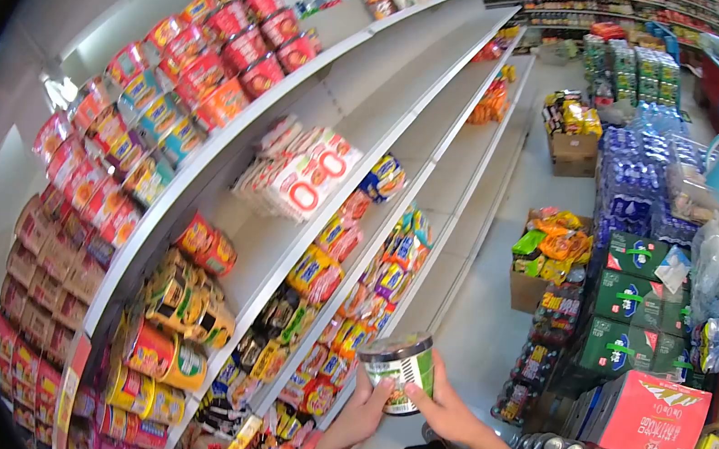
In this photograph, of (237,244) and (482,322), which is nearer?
(237,244)

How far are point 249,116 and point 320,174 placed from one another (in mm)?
280

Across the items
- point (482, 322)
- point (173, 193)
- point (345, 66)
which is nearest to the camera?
point (173, 193)

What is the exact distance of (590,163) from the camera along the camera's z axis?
156.5 centimetres

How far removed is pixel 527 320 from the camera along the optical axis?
1296 millimetres

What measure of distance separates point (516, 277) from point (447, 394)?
1.021 metres

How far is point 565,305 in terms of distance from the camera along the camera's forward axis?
82.2cm

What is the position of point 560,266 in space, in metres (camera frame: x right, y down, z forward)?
(0.852, 0.182, 0.962)

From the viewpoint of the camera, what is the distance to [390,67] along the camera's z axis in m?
1.443

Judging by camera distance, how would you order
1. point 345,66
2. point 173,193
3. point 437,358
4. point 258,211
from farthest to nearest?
point 345,66 > point 258,211 > point 173,193 > point 437,358

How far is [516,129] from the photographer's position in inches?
84.93

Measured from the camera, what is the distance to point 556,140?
5.259 feet

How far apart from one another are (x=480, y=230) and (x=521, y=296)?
61.6 centimetres

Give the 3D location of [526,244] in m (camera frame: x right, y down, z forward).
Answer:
(0.747, 0.093, 1.095)

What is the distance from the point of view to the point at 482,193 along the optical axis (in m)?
1.916

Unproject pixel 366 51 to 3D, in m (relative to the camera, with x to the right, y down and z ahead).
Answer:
(0.016, -0.947, 1.322)

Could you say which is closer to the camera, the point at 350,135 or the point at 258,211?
the point at 258,211

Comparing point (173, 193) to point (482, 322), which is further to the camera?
point (482, 322)

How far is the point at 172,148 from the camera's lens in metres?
0.685

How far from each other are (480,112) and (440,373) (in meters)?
1.830

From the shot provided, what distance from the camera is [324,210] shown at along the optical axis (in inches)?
31.17

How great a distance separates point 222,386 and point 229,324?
1.088 ft

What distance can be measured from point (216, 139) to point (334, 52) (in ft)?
1.471
